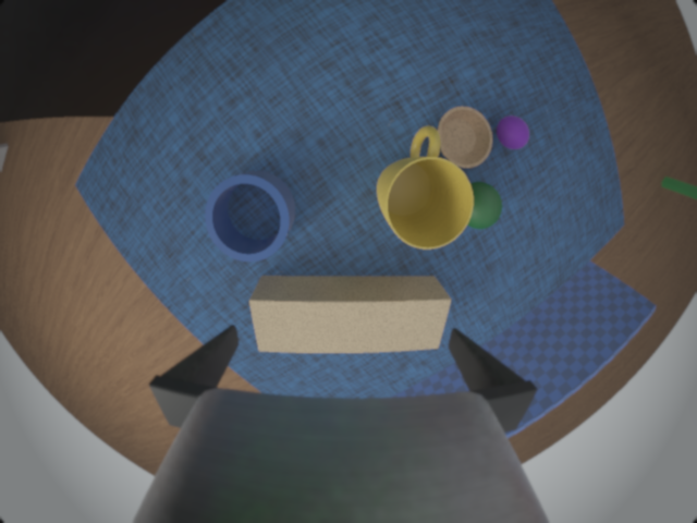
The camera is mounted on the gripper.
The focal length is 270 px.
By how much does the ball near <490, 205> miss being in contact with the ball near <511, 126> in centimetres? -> 6 cm
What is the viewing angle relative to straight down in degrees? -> 24°
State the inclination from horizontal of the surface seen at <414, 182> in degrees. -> 0°
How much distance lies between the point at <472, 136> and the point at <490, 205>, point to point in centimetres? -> 9 cm
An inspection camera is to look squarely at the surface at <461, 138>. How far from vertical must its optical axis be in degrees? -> 0°
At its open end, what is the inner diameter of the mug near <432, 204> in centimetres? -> 8 cm
